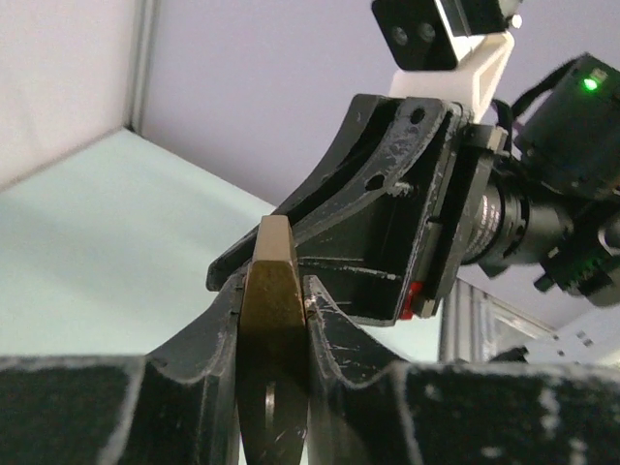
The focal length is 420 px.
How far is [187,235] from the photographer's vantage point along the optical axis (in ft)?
2.135

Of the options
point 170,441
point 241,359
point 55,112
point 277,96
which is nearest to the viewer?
point 170,441

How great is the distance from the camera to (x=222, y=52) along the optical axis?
73.2cm

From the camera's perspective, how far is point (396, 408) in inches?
1.30

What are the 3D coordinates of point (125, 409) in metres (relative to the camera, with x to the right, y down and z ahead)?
(-0.014, 0.014, 0.031)

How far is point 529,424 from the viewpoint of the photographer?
0.106 feet

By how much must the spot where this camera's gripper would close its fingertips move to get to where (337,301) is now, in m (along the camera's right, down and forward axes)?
(0.024, 0.012, 0.038)

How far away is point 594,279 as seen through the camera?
9.43 inches

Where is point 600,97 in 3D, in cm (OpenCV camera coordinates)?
(13.3, -6.2, 20.0)

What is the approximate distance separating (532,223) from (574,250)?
0.045 m

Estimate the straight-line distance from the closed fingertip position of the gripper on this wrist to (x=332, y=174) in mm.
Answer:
64

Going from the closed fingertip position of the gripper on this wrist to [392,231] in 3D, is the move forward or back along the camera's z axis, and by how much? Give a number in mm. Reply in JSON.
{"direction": "forward", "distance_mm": 33}

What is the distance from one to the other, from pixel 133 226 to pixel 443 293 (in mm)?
542

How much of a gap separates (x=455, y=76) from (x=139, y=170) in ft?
2.124

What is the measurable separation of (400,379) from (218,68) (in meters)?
0.800

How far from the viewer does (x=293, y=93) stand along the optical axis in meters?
0.736

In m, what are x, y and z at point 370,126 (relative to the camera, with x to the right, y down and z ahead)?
(0.028, -0.049, 0.195)

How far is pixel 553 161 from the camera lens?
21.5 centimetres

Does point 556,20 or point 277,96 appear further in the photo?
point 277,96

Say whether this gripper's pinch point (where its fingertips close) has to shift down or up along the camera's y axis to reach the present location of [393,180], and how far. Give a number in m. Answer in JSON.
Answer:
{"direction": "up", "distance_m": 0.040}

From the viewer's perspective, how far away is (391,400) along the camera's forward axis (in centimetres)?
3.3

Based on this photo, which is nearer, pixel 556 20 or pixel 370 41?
pixel 556 20

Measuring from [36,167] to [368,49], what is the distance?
56.3 cm

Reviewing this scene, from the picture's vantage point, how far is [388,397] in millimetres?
34

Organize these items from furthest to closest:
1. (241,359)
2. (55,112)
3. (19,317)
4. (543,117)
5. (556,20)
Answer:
(55,112)
(556,20)
(19,317)
(543,117)
(241,359)
